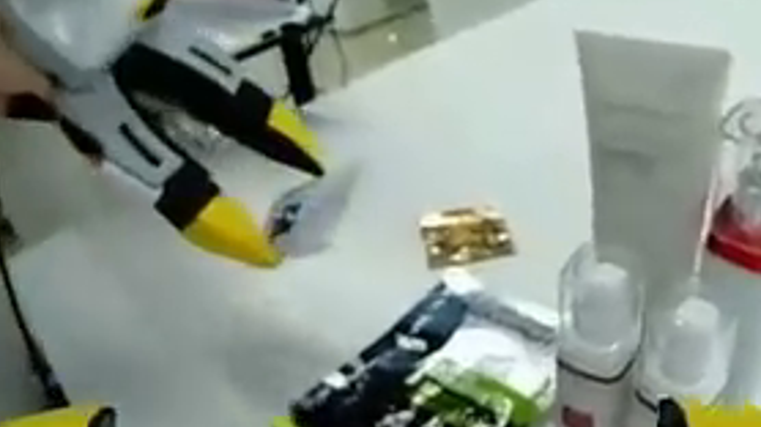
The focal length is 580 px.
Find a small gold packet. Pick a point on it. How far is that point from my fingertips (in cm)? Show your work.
Where the fingertips would meet: pixel (432, 393), depth ≈ 12.8 cm
Small gold packet: pixel (458, 236), depth ≈ 43.2 cm
Forward = object depth - fingertip depth = 43.2 - 12.8 = 30.4 cm
Right of the fingertips ≈ 4.4 cm
Down from the fingertips ≈ 0.5 cm
Total distance = √(forward² + right² + down²) = √(30.4² + 4.4² + 0.5²) = 30.7 cm
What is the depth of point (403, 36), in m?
3.637
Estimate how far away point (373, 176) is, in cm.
54.2
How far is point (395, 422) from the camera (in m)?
0.282
